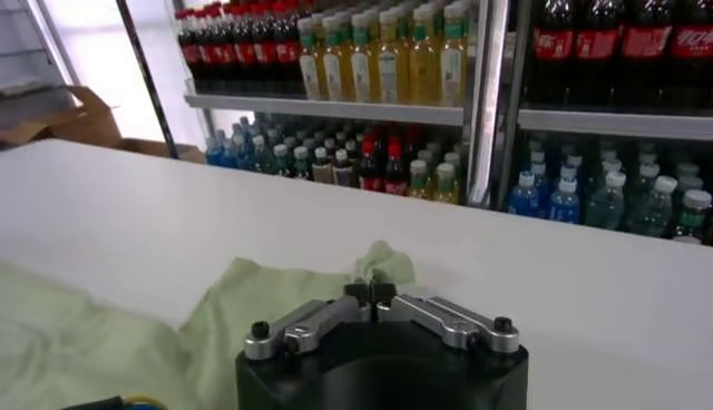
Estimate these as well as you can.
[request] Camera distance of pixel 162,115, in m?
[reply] That's 1.135 m.
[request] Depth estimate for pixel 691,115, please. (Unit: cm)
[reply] That's 62.9 cm.
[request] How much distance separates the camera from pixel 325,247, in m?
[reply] Pixel 325,247 sits about 0.297 m away.
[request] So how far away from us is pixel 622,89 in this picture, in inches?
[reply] Pixel 622,89 sits about 26.4 in away.
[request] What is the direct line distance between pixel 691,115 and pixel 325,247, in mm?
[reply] About 708 mm.
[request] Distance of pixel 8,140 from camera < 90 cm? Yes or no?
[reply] no
